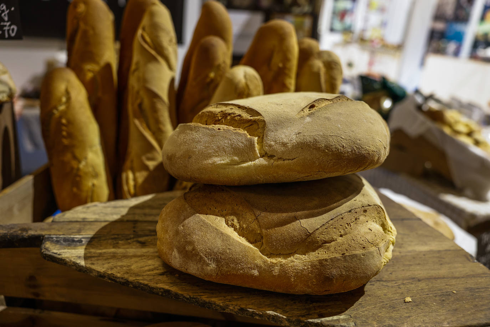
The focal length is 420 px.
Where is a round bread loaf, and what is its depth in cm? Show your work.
Location: (280, 235)
Edges: (157, 233), (394, 235)
Span in pixels = sqrt((394 - 157)^2 + (235 - 233)^2) = 237 px
True span ≈ 28.1 cm
Depth = focal length * true span / span in pixels = 420 * 28.1 / 237 = 49.8 cm
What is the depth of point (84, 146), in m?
0.735
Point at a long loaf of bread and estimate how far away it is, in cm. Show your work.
Location: (72, 141)
Edges: (56, 68), (86, 202)
Span in pixels = sqrt((86 - 56)^2 + (202 - 68)^2) = 137 px
True span ≈ 24.2 cm
Depth = focal length * true span / span in pixels = 420 * 24.2 / 137 = 74.2 cm
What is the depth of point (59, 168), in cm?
74.1
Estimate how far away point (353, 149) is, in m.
0.495
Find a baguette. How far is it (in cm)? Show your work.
Location: (151, 103)
Edges: (142, 194), (158, 3)
Span in pixels = sqrt((158 - 142)^2 + (194 - 3)^2) = 192 px
True span ≈ 34.8 cm
Depth = focal length * true span / span in pixels = 420 * 34.8 / 192 = 76.1 cm
